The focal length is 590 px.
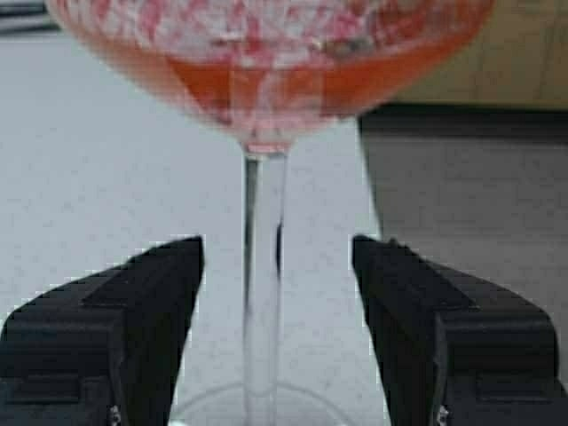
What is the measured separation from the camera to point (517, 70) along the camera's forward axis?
2823mm

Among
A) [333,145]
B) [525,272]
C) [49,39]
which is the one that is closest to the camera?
[333,145]

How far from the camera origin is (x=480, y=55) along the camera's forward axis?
9.229 ft

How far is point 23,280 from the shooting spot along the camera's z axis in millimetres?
246

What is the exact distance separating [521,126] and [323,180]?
9.150ft

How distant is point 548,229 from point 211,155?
1.88 m

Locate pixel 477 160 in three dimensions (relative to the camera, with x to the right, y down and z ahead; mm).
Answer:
(818, -299, 2520)

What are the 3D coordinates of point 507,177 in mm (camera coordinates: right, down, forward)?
(888, -213, 2374)

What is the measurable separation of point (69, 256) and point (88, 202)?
0.06 metres

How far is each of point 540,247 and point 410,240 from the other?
0.42 m

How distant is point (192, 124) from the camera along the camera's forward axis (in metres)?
0.43

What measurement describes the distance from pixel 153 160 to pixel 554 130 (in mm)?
2826

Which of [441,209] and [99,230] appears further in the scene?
[441,209]

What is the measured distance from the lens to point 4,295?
0.24 metres

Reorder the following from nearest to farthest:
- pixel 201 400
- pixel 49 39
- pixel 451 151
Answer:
pixel 201 400, pixel 49 39, pixel 451 151

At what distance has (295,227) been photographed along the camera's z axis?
29.1cm

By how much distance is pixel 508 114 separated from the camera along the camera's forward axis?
3033 mm

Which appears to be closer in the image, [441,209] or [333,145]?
[333,145]

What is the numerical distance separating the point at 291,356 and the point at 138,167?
0.630ft

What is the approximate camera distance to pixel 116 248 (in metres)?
0.27

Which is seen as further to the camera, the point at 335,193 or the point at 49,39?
the point at 49,39

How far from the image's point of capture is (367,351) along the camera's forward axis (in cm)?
21.1

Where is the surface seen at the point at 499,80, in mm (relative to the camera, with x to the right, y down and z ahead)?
(1029, -726, 2854)
